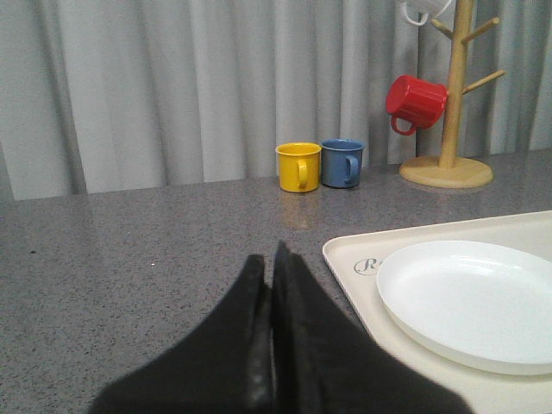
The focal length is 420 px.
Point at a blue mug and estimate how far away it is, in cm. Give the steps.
Position in the image: (341, 154)
Opposite edges: (321, 163), (360, 163)
Span in the image = 360 - 321 = 39 px
Real span ≈ 6.7 cm
Depth = focal length × real span / span in the image = 420 × 6.7 / 39 = 72.2 cm
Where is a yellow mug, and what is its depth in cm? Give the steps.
Position in the image: (297, 157)
Opposite edges: (279, 167), (319, 167)
Span in the image = 319 - 279 = 40 px
Real span ≈ 6.7 cm
Depth = focal length × real span / span in the image = 420 × 6.7 / 40 = 70.3 cm
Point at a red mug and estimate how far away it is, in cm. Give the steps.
Position in the image: (417, 101)
Opposite edges: (386, 99), (441, 114)
Span in the image = √((441 - 386)² + (114 - 99)²) = 57 px
Real span ≈ 9.0 cm
Depth = focal length × real span / span in the image = 420 × 9.0 / 57 = 66.3 cm
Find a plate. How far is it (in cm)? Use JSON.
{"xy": [472, 301], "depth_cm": 39.4}
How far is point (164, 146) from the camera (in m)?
0.747
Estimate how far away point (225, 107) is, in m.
0.730
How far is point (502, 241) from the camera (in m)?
0.507
